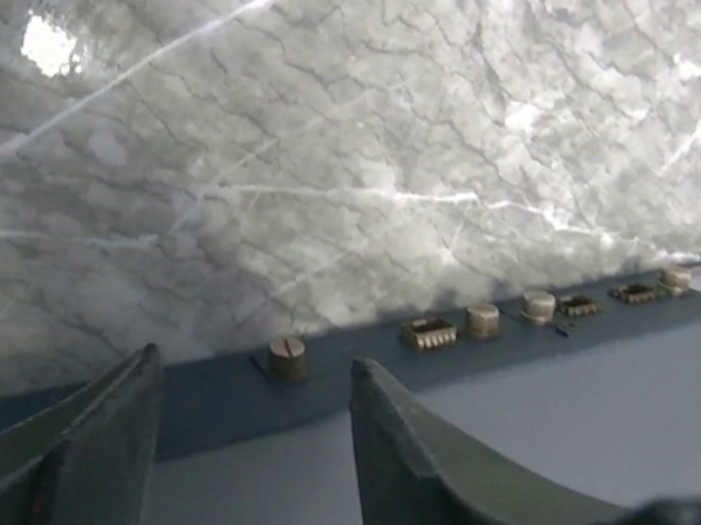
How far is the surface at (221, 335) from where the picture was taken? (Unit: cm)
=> 18.7
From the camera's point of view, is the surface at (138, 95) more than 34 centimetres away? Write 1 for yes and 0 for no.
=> 0
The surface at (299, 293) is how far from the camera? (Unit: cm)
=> 19.6
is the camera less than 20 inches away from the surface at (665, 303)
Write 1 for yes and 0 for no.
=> 1
